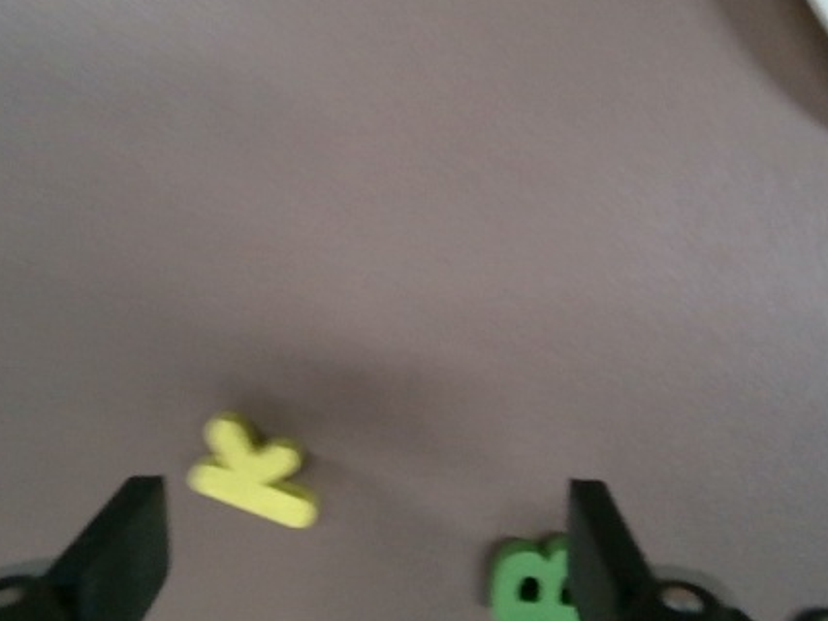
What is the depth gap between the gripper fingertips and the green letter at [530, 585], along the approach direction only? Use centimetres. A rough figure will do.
4

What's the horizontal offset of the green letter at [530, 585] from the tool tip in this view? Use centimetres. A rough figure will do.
right by 4

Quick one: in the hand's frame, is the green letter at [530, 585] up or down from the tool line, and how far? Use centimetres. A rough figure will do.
down by 4

